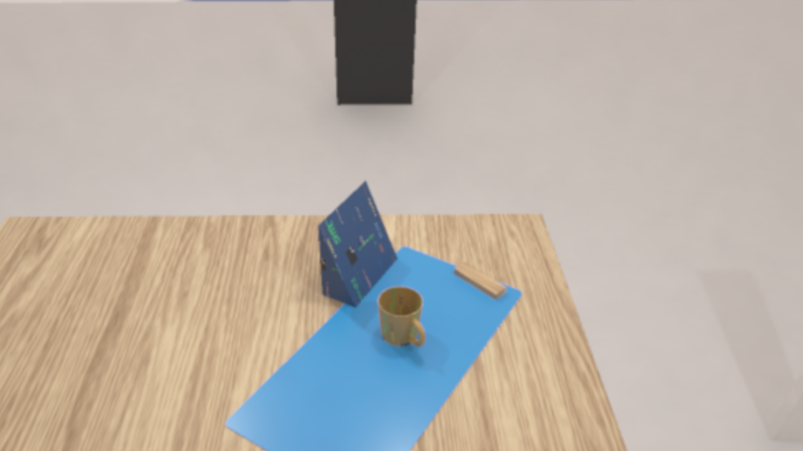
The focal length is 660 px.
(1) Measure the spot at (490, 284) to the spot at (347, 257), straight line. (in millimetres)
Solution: 257 mm
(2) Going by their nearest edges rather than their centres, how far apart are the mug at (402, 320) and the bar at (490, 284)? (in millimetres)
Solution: 148 mm
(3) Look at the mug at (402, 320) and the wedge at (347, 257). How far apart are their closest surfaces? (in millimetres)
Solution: 65 mm
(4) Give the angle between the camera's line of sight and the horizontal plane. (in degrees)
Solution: 36°
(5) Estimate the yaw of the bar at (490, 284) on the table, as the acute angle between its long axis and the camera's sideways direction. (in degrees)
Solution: 45°
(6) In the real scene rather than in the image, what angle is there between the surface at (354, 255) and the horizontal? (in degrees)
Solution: 65°
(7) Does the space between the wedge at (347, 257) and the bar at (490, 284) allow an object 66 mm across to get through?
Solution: Yes
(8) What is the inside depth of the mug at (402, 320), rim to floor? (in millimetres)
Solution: 65 mm
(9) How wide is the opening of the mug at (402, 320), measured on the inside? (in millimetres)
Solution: 68 mm
